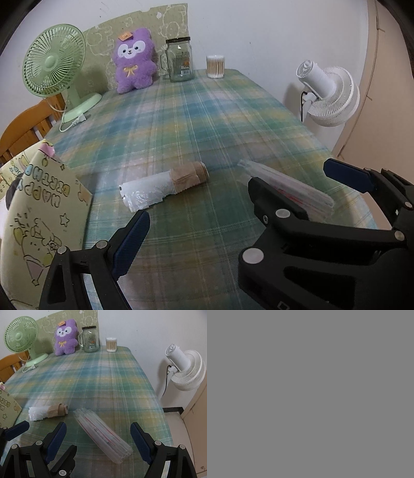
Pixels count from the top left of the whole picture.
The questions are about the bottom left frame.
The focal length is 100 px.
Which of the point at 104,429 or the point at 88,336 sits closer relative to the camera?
the point at 104,429

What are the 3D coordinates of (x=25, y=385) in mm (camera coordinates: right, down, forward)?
(-300, -37, 276)

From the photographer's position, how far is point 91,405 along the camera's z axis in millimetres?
196

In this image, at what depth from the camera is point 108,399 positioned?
208 millimetres

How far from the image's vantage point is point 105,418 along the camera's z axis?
0.172 m

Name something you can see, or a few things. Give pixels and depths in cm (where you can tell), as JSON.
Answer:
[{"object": "green desk fan", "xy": [21, 338]}, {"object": "purple plush bear", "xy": [66, 338], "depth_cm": 41.5}, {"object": "glass mug jar", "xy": [90, 340]}, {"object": "plaid tablecloth", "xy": [99, 378], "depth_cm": 27.0}]

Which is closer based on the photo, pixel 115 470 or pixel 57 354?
pixel 115 470

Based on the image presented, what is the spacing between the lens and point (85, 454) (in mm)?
124

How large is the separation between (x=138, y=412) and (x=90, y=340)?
1.319 ft

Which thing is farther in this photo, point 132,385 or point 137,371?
point 137,371

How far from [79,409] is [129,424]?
4.01 inches

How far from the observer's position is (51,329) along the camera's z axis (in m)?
0.440

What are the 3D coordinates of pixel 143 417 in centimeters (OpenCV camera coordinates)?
(7.8, 4.5, 16.9)

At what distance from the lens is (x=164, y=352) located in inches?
20.80

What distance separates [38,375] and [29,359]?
438 millimetres

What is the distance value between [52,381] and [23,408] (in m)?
0.127

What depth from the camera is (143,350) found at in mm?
543

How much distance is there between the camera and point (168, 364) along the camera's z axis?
586mm
